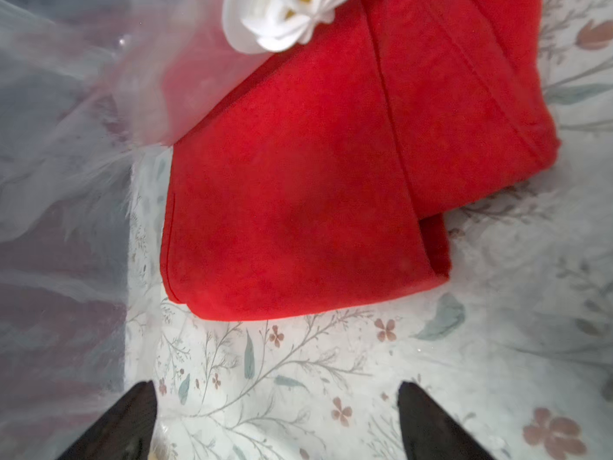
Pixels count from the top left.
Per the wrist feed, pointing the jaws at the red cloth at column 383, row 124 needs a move up.
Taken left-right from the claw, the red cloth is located 0.05 metres to the right.
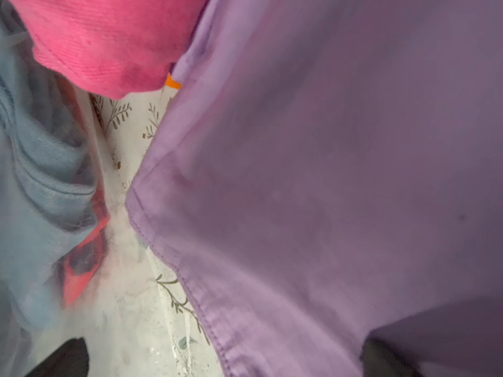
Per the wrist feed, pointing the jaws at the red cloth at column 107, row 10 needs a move up.
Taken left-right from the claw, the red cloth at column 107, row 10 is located 0.04 metres to the left.
